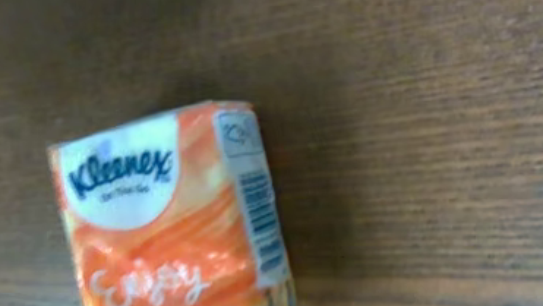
distance from camera to the surface at [413, 44]: 4.7 inches
the barcode located at [261, 214] depth from viewpoint: 4.6 inches
depth at the surface at [21, 43]: 6.5 inches
distance camera to the surface at [302, 169]: 5.1 inches
the surface at [37, 113]/the surface at [130, 234] farther from lens: the surface at [37, 113]
the surface at [413, 44] to the barcode located at [261, 214] dist: 2.2 inches
Euclidean the surface at [351, 202]–the surface at [324, 78]: 1.3 inches
the surface at [351, 202] depth value: 4.9 inches
